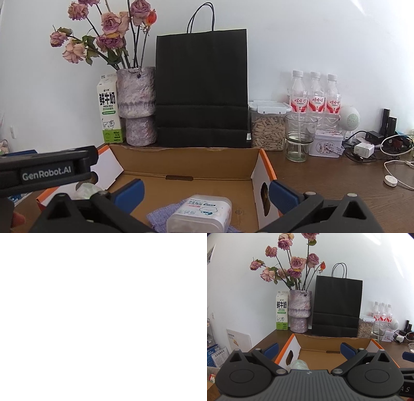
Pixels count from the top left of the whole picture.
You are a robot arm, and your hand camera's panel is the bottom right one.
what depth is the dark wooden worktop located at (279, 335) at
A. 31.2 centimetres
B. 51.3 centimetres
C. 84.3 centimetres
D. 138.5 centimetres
B
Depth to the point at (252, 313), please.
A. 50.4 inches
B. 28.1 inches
B
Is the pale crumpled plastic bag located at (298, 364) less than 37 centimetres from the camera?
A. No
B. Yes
B
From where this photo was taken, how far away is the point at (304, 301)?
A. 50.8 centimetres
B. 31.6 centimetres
A
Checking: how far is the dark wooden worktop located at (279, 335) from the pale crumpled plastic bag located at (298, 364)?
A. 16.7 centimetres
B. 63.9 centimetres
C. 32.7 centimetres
C
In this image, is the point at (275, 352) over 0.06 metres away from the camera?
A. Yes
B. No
A
